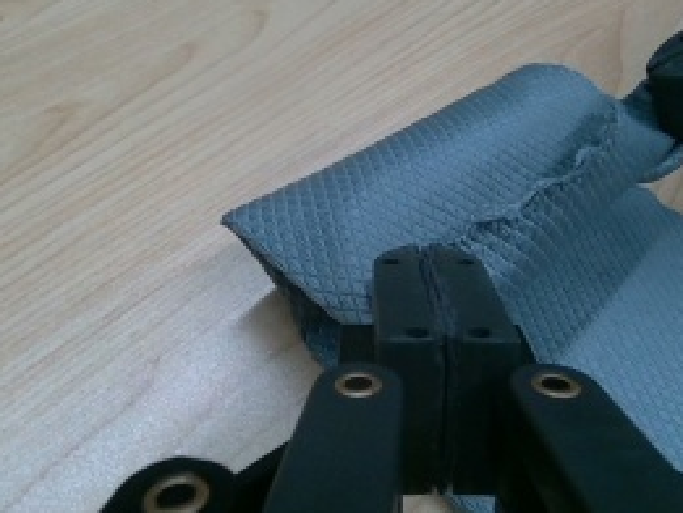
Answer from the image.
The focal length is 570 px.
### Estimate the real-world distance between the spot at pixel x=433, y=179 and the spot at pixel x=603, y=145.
Just about 4.1 centimetres.

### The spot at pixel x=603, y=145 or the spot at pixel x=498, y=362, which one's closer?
Pretty sure it's the spot at pixel x=498, y=362.

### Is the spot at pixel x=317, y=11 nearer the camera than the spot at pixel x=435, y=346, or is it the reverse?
The spot at pixel x=435, y=346 is nearer.

